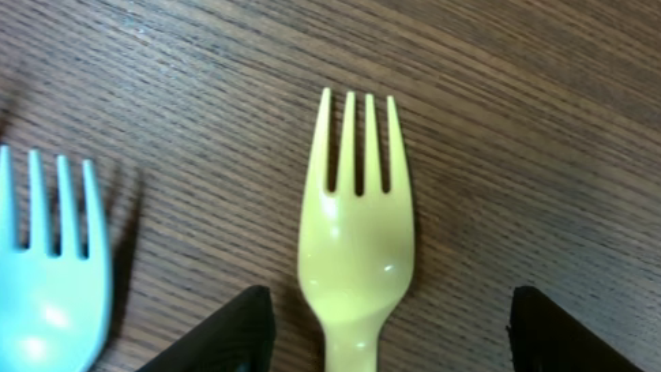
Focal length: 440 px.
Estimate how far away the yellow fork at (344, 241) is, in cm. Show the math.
Real span ≈ 2.8 cm
Edge pixels: (299, 241), (413, 241)
Span in the image = 413 - 299 = 114 px
Distance = focal length · real span / span in the image = 440 · 2.8 / 114 = 10.8 cm
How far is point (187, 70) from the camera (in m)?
0.103
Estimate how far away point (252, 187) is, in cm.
10.6
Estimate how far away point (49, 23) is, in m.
0.098
